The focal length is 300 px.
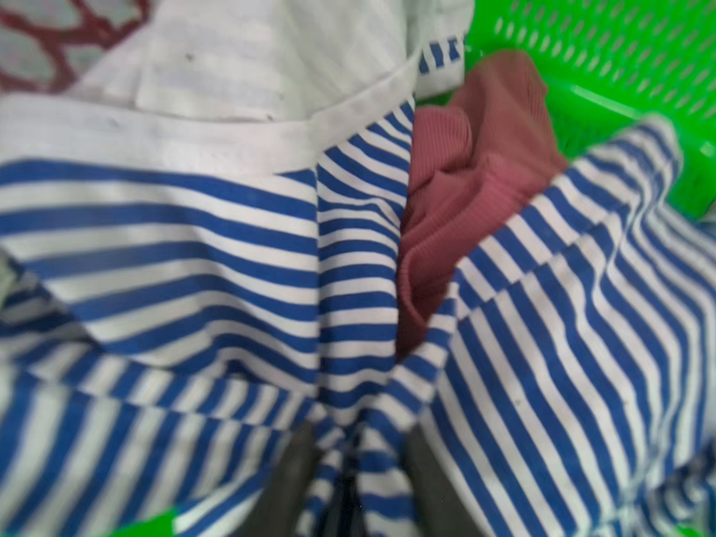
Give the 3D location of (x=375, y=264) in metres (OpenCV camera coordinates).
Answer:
(0.006, -0.001, 0.106)

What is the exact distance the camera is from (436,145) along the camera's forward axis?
0.453 feet

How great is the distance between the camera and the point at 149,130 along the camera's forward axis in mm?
77

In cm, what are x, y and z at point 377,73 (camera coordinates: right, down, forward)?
(0.8, -7.5, 12.3)

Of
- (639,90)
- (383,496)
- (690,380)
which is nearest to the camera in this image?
(383,496)

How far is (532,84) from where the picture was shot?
154mm

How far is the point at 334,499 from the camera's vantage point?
7.3 centimetres

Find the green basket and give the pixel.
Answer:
(653, 70)

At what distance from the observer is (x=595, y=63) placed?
164 millimetres

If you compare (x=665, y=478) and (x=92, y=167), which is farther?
(x=665, y=478)

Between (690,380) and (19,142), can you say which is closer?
(19,142)

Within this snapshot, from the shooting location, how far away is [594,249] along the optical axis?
98 millimetres

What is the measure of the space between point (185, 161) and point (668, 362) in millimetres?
153

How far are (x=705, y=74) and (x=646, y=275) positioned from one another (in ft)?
0.419

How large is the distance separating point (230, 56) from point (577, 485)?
15.2 centimetres

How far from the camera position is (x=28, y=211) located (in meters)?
0.069

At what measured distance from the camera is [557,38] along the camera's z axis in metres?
0.165

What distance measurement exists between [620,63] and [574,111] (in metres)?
0.027
